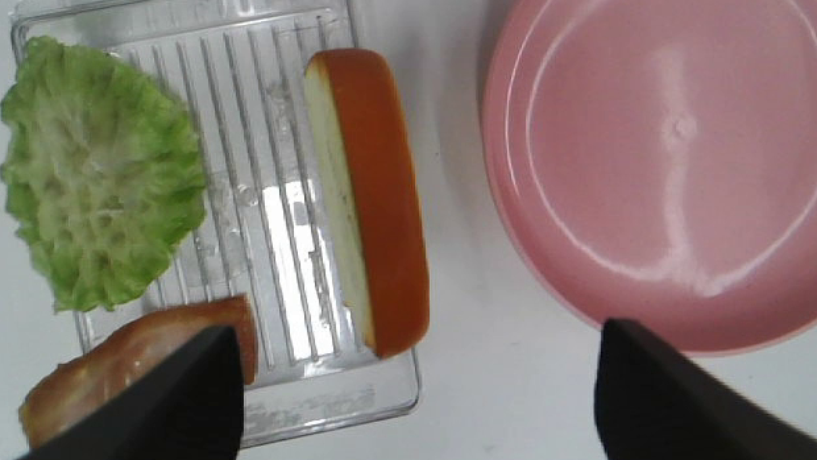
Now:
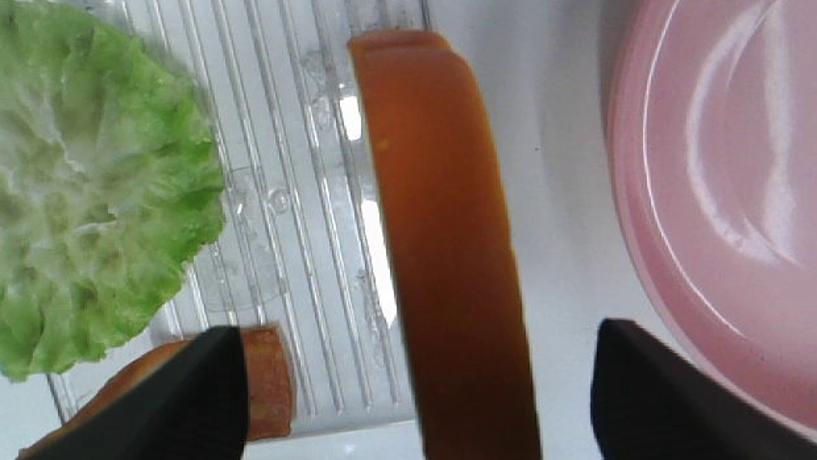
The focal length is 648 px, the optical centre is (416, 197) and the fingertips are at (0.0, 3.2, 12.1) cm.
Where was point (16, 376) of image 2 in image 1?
[63, 300]
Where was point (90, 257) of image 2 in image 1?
[105, 234]
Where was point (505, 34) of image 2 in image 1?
[412, 73]
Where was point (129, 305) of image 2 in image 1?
[130, 275]
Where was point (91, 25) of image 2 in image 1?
[112, 65]
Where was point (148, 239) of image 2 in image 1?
[146, 225]
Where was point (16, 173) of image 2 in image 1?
[60, 163]
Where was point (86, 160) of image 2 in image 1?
[104, 162]
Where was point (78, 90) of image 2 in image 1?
[100, 111]
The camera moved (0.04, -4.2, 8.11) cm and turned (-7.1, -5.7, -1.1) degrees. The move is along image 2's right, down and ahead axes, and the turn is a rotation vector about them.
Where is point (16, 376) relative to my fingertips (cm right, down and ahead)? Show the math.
Match in image 1: (63, 300)
Lens distortion: small
With the camera's turn undone = (63, 300) rotated by (7.1, 5.7, 1.1) degrees = (145, 210)
Shift in y = 210 - 376 = -166 px
Pixels from centre = 210 - 197 = 13 px
Depth = (focal length · move down - pixels from centre · move ahead) / shift = (648 · (-4.2) - 13 · 8.11) / (-166) = (-2721.6 - 105.43) / (-166) = -2827.03 / (-166) = 17.0 cm
Right of the camera = (x - centre x) · depth / focal length = (16 - 416) · 17.0 / 648 = -10.5 cm
Down from the camera = (y - centre y) · depth / focal length = (376 - 197) · 17.0 / 648 = 4.7 cm
From the fingertips = (right, down, depth) - fingertips = (-10.5, 4.7, 17.0) - (0.0, 3.2, 12.1) = (-10.5, 1.5, 4.9) cm
Is that point where the fingertips would close? no
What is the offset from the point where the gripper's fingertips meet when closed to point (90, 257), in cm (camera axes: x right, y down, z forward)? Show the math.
Match in image 1: (105, 234)
Lens distortion: small
With the camera's turn undone = (105, 234) rotated by (7.1, 5.7, 1.1) degrees = (181, 149)
Shift in y = 149 - 257 = -108 px
Pixels from centre = 149 - 197 = -48 px
Depth = (focal length · move down - pixels from centre · move ahead) / shift = (648 · (-4.2) - (-48) · 8.11) / (-108) = (-2721.6 - (-389.28)) / (-108) = -2332.32 / (-108) = 21.6 cm
Right of the camera ≈ -10.7 cm
Down from the camera ≈ 2.0 cm
From the fingertips = (right, down, depth) - fingertips = (-10.7, 2.0, 21.6) - (0.0, 3.2, 12.1) = (-10.7, -1.2, 9.5) cm
Is that point where the fingertips would close? no
